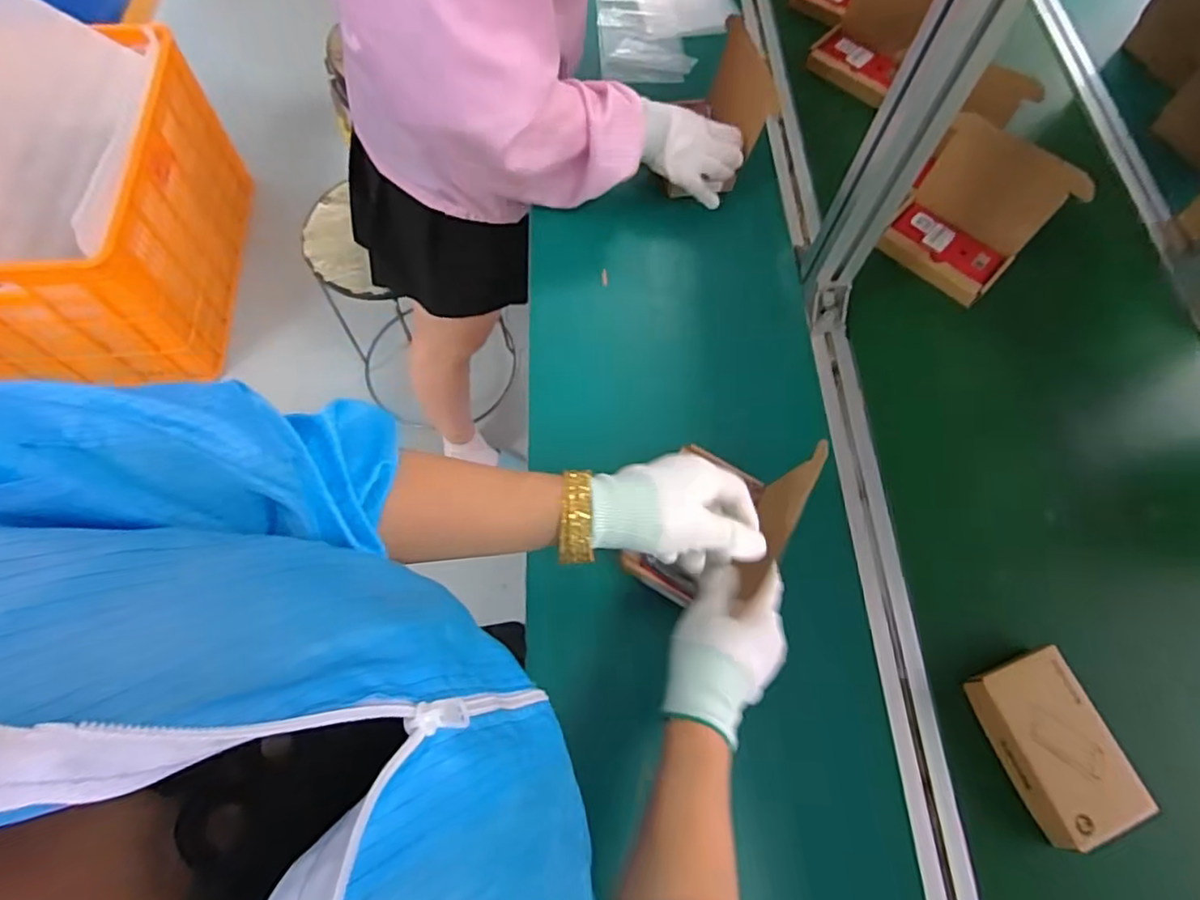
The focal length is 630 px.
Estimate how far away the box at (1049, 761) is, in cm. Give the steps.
Edges: (1002, 664), (1112, 839)
True span: about 16.9 cm
Span in the image = sqrt((1112 - 1002)^2 + (839 - 664)^2) = 207 px
Depth = focal length * true span / span in the image = 630 * 16.9 / 207 = 51.4 cm
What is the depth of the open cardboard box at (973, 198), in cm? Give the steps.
Edges: (1035, 144), (942, 292)
True span: about 19.2 cm
Span in the image = sqrt((1035 - 942)^2 + (292 - 144)^2) = 175 px
Depth = focal length * true span / span in the image = 630 * 19.2 / 175 = 69.1 cm
